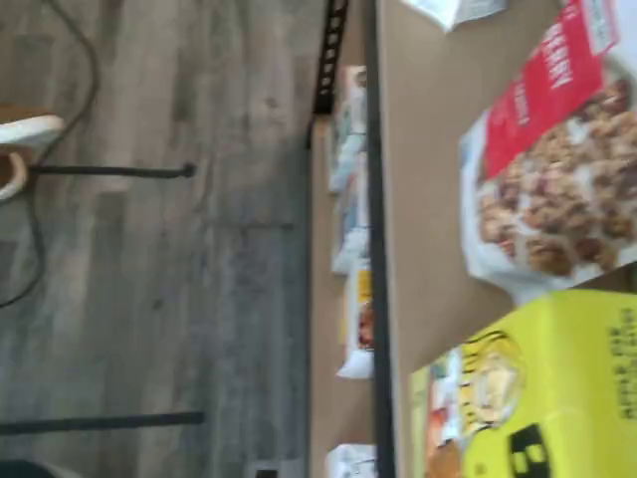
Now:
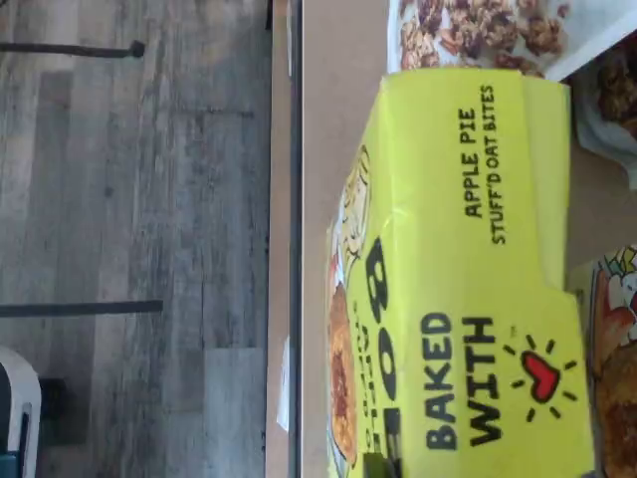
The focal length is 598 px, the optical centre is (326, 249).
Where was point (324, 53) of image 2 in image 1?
[405, 215]
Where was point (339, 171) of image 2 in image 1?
[425, 322]
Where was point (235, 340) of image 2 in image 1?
[277, 451]
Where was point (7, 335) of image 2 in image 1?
[54, 448]
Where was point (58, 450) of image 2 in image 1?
out of view
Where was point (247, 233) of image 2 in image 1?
[288, 343]
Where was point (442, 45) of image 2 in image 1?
[522, 220]
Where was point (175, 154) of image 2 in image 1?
[220, 267]
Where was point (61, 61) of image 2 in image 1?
[116, 182]
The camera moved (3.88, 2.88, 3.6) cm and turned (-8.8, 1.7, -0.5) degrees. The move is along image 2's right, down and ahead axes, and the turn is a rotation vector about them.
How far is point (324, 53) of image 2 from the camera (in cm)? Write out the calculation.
Match in image 1: (405, 215)
Lens distortion: small
Without the rotation = (405, 215) rotated by (8.8, -1.7, 0.5) degrees = (389, 122)
Parallax in y = 122 - 53 = 69 px
Pixels from centre = 122 - 249 = -127 px
Depth = (focal length × move down - pixels from centre × move ahead) / parallax = (598 × 2.88 - (-127) × 3.6) / 69 = (1722.24 - (-457.2)) / 69 = 2179.44 / 69 = 31.6 cm
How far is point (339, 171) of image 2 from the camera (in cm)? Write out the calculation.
Match in image 1: (425, 322)
Lens distortion: small
Without the rotation = (425, 322) rotated by (8.8, -1.7, 0.5) degrees = (406, 230)
Parallax in x = 406 - 339 = 67 px
Pixels from centre = 406 - 326 = 80 px
Depth = (focal length × move right - pixels from centre × move ahead) / parallax = (598 × 3.88 - 80 × 3.6) / 67 = (2320.24 - 288) / 67 = 2032.24 / 67 = 30.3 cm
